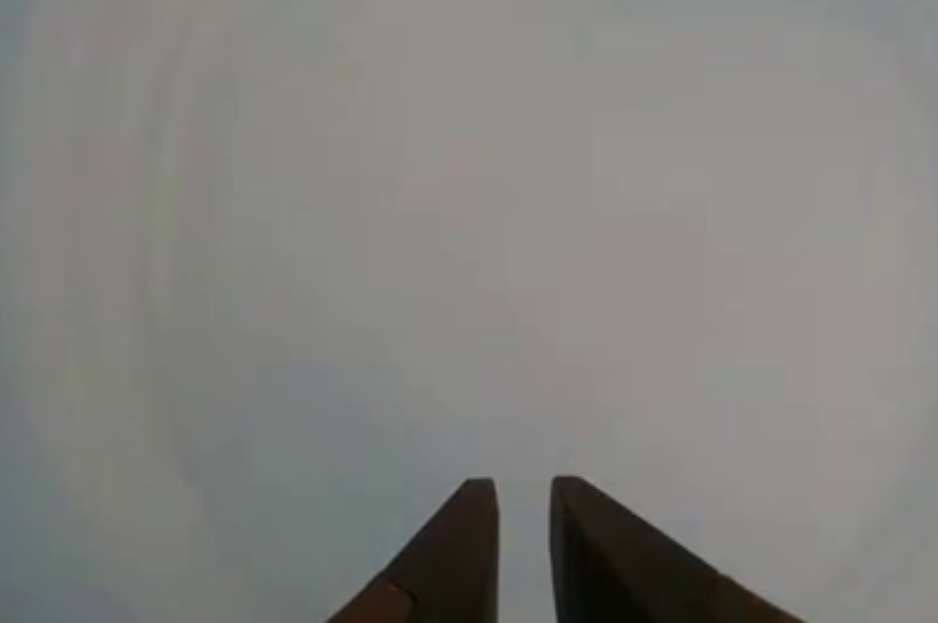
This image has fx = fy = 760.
Q: Is the plate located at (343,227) at a distance of less than 1in from the tips of the gripper fingers?
A: no
